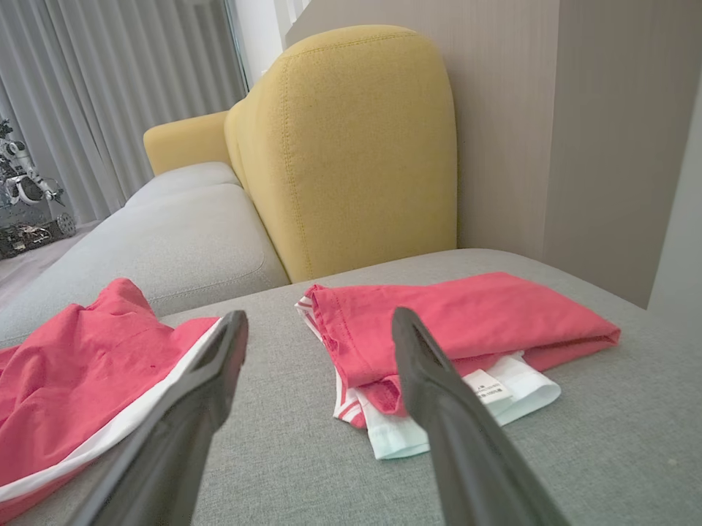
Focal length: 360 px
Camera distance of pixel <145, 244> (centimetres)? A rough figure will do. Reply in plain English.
The range from the camera to pixel <145, 244> is 77 cm.

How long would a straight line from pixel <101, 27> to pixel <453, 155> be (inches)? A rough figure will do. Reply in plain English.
The distance from pixel <101, 27> to pixel <453, 155> is 146 in.

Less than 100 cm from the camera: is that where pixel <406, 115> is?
yes

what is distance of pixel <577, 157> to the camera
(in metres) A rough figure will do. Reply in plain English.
The z-distance from the camera to pixel <577, 157> is 0.51 m.

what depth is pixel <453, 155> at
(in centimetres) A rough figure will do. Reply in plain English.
Along the camera's viewing axis, pixel <453, 155> is 62 cm out.

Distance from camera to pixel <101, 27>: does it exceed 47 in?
yes

